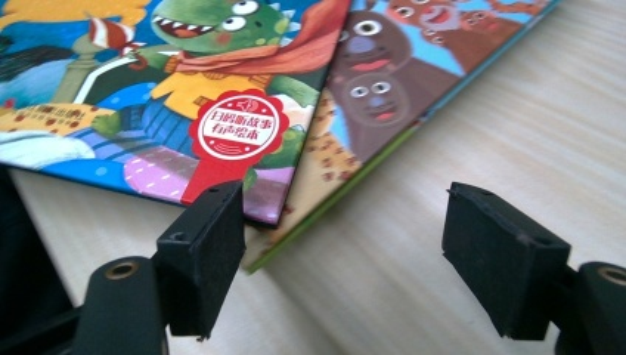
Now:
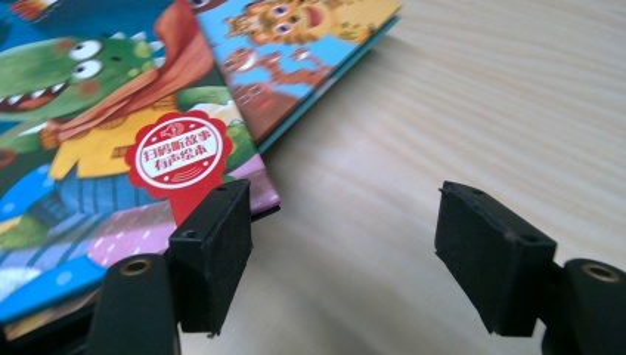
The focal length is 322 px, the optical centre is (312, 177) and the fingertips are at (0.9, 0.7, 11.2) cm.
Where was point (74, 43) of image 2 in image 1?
out of view
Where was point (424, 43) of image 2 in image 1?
[607, 1]
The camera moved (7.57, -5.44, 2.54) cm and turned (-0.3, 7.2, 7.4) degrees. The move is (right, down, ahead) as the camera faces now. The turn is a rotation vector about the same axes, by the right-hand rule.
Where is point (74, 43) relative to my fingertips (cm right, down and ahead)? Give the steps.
In image 1: out of view, so can't triangulate
Depth by eye ≈ 15.6 cm
Right of the camera ≈ -11.7 cm
Down from the camera ≈ -6.5 cm
Offset = (right, down, depth) - fingertips = (-11.7, -6.5, 15.6) - (0.9, 0.7, 11.2) = (-12.6, -7.2, 4.4) cm
Between the fingers? no
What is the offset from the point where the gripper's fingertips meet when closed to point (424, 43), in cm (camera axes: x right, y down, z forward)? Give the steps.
In image 1: (607, 1)
Lens distortion: small
With the camera's turn undone = (607, 1) rotated by (0.3, -7.2, -7.4) degrees = (519, -16)
Disparity in x = 519 - 424 = 95 px
Pixels from centre = 519 - 312 = 207 px
Depth = (focal length · move right - pixels from centre · move ahead) / disparity = (322 · 7.57 - 207 · 2.54) / 95 = (2437.54 - 525.78) / 95 = 1911.76 / 95 = 20.1 cm
Right of the camera = (x - centre x) · depth / focal length = (424 - 312) · 20.1 / 322 = 7.0 cm
Down from the camera = (y - centre y) · depth / focal length = (43 - 177) · 20.1 / 322 = -8.4 cm
Offset = (right, down, depth) - fingertips = (7.0, -8.4, 20.1) - (0.9, 0.7, 11.2) = (6.1, -9.1, 8.9) cm
Between the fingers? no
